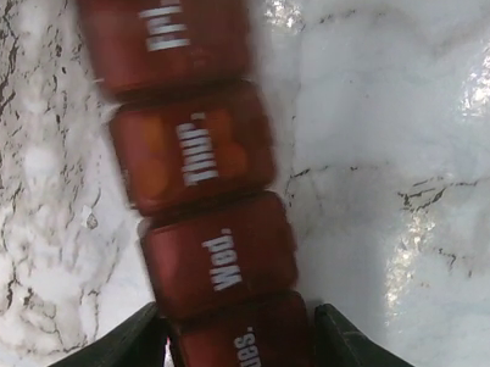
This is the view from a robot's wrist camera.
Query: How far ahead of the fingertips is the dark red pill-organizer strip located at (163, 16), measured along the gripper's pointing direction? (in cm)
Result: Approximately 3.2 cm.
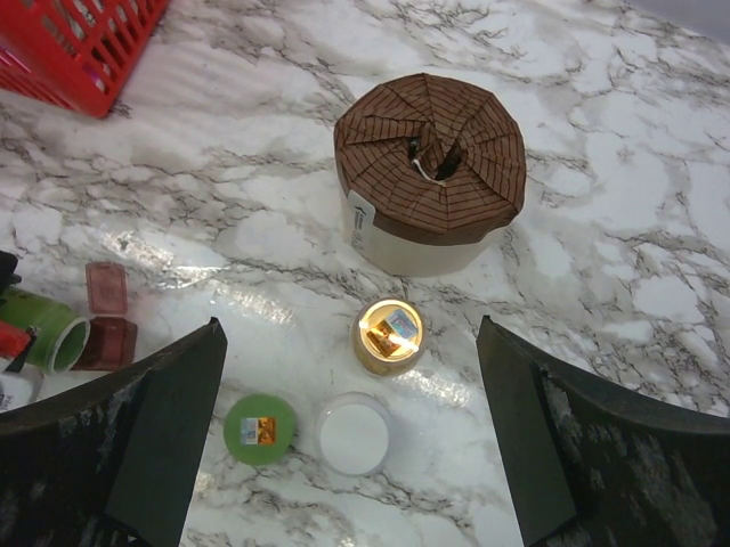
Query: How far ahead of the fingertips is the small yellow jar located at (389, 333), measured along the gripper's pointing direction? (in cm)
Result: Approximately 6.0 cm.
